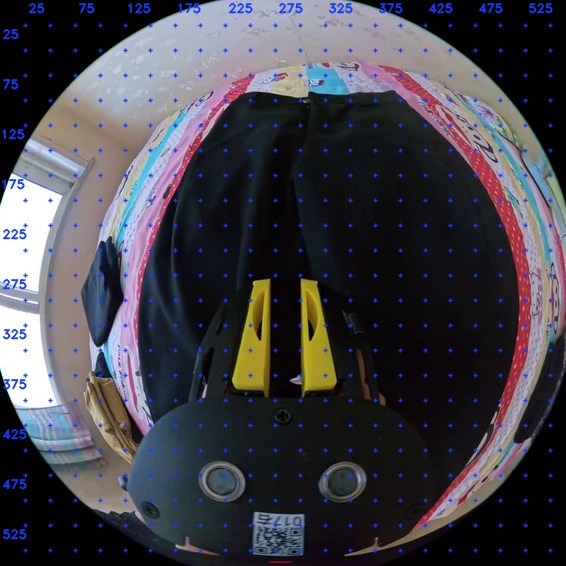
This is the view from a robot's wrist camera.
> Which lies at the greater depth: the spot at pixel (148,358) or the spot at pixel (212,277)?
spot at pixel (148,358)
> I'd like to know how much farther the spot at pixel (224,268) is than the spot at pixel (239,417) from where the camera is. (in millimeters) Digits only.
113
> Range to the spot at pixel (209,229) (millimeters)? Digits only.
165
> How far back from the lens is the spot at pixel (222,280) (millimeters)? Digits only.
155
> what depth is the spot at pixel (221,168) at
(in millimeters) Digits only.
175
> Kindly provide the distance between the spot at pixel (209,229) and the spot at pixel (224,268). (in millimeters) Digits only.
52
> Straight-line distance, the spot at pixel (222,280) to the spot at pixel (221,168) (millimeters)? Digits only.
153
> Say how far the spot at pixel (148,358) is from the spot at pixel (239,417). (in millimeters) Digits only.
247
